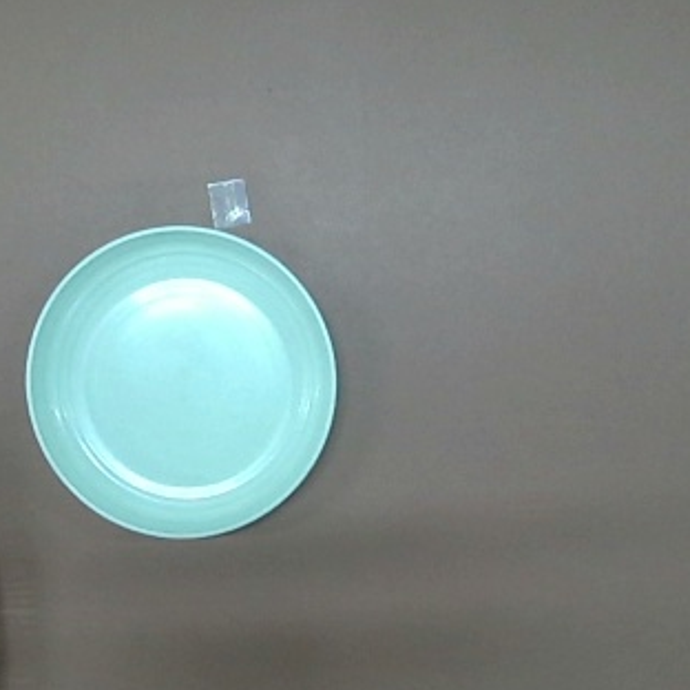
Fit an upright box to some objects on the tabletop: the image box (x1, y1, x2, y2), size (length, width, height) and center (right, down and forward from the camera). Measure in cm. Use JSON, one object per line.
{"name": "turquoise plate", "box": [27, 226, 336, 537], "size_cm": [19.3, 19.2, 2.1], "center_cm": [-10.5, 2.5, 55.1]}

